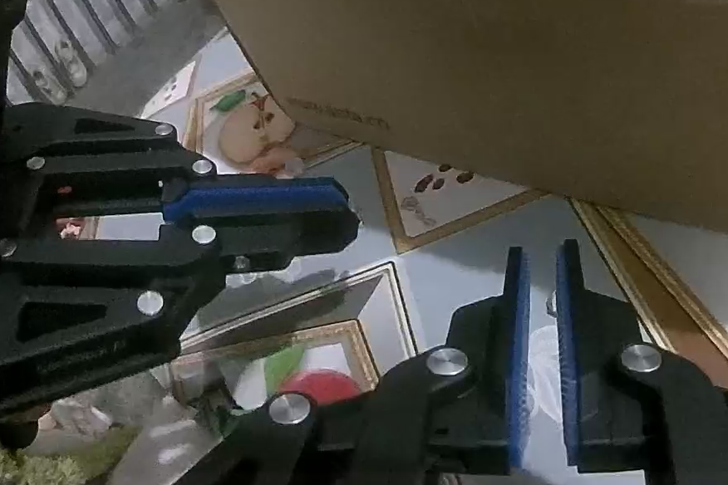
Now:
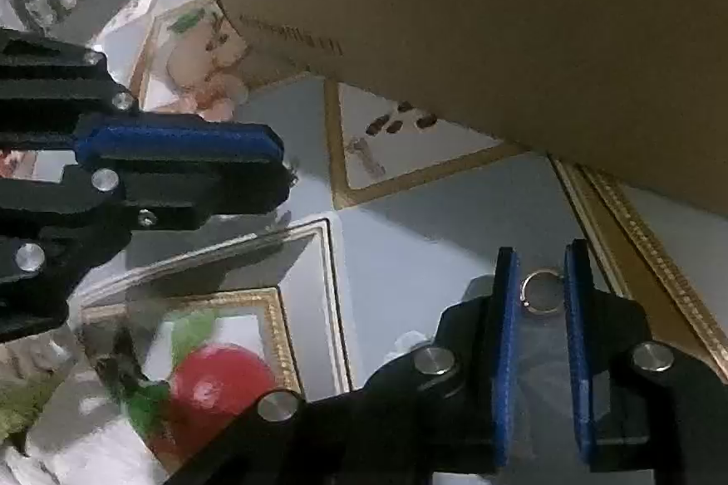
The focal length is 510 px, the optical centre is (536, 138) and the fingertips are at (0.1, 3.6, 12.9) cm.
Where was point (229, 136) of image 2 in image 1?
[303, 189]
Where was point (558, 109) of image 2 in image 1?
[570, 161]
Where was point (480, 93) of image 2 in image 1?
[507, 154]
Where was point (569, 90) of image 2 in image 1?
[577, 147]
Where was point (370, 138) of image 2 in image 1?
[418, 195]
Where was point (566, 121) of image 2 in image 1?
[577, 170]
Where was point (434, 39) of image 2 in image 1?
[467, 115]
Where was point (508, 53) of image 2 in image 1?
[527, 123]
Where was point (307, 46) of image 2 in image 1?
[355, 123]
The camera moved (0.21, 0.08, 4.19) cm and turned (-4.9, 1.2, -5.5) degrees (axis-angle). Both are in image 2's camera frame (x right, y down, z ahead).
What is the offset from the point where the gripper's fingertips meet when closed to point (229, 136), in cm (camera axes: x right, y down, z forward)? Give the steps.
Match in image 1: (303, 189)
Lens distortion: too large to triangulate
Estimated depth ≈ 11.6 cm
Right of the camera ≈ -8.0 cm
Down from the camera ≈ -0.1 cm
From the fingertips = (right, down, depth) - fingertips = (-8.0, -0.1, 11.6) - (0.1, 3.6, 12.9) = (-8.1, -3.7, -1.3) cm
Would the fingertips close on that exact spot? no
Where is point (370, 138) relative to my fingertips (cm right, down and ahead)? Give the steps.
Match in image 1: (418, 195)
Lens distortion: too large to triangulate
Estimated depth ≈ 17.4 cm
Right of the camera ≈ -5.9 cm
Down from the camera ≈ 0.0 cm
From the fingertips = (right, down, depth) - fingertips = (-5.9, 0.0, 17.4) - (0.1, 3.6, 12.9) = (-6.0, -3.6, 4.5) cm
Would the fingertips close on that exact spot? no
